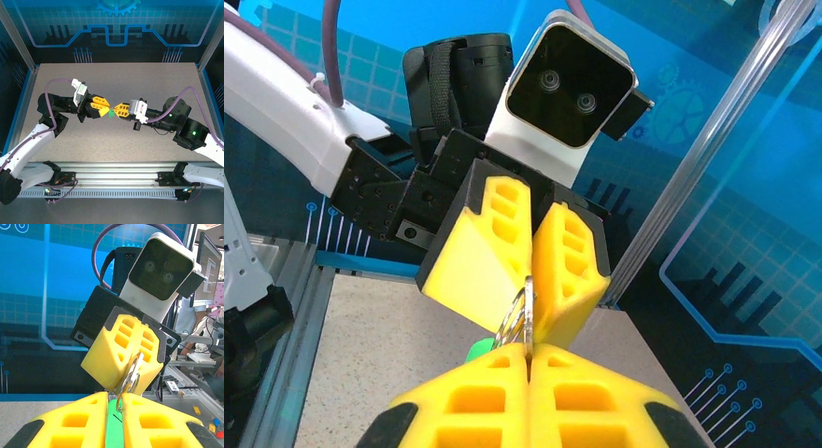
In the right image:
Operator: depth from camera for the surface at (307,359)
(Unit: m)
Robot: 0.520
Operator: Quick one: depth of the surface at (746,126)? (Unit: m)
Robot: 0.770
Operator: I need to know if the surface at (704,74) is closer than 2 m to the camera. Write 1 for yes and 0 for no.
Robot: 1
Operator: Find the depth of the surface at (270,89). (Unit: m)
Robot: 0.256
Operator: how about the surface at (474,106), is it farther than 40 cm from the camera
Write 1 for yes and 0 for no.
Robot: 0
